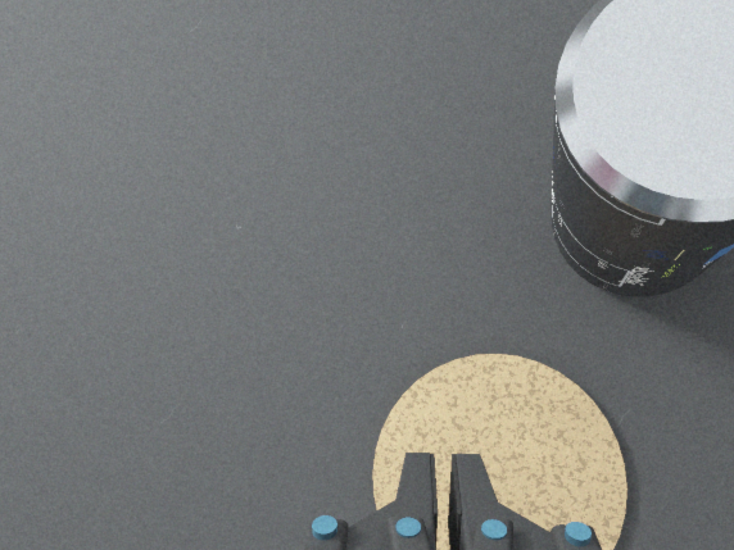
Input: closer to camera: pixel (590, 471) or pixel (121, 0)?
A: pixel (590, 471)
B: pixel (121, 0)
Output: A
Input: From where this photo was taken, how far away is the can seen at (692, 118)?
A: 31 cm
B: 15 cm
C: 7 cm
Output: B
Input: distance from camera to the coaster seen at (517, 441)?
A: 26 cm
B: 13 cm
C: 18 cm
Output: A
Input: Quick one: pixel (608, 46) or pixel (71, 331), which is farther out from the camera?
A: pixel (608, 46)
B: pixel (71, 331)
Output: B
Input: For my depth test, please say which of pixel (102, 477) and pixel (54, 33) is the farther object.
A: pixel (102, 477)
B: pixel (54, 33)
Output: B
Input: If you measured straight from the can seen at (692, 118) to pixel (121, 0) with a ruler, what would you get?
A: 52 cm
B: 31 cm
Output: B
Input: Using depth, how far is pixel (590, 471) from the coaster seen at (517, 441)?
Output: 3 cm
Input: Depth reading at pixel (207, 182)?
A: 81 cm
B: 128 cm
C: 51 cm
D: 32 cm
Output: D
